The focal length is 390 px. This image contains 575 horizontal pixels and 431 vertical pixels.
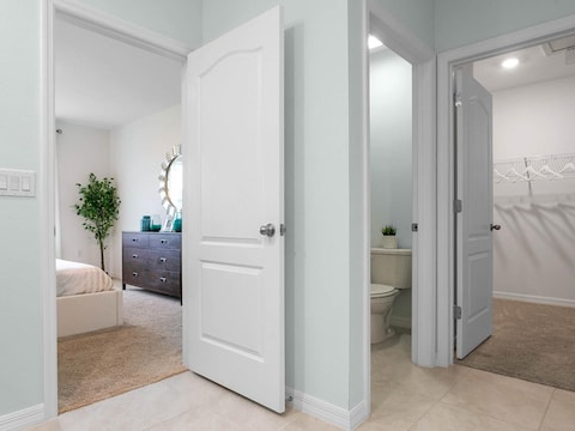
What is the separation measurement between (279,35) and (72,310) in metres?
2.59

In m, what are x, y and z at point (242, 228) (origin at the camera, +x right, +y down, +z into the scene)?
(-0.23, 0.06, 1.97)

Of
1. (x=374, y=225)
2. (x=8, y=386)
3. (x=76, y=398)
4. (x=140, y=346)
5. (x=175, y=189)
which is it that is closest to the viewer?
(x=8, y=386)

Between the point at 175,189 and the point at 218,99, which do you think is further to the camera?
the point at 175,189

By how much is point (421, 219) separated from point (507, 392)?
41.3 inches

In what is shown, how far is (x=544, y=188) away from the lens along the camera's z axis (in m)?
4.42

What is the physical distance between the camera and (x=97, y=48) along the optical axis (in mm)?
3421

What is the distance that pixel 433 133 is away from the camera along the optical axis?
2506 millimetres

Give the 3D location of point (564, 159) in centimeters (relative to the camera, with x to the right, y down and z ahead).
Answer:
(294, -59, 431)

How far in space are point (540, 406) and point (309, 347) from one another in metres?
1.19

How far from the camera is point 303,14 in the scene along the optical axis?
1.92 meters

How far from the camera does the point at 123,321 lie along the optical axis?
350cm

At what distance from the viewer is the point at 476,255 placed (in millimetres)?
2821

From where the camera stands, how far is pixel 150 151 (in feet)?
18.5

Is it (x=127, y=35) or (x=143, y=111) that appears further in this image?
(x=143, y=111)

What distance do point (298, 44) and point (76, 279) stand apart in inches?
98.9

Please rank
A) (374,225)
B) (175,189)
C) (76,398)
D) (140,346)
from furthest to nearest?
1. (175,189)
2. (374,225)
3. (140,346)
4. (76,398)

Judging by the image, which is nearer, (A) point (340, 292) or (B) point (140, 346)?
(A) point (340, 292)

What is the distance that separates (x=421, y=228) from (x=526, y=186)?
2.75 metres

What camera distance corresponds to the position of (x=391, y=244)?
332 centimetres

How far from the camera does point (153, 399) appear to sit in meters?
1.99

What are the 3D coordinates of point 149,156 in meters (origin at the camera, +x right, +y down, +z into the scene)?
(-2.06, -0.88, 5.67)

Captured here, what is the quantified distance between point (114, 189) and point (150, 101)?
193cm
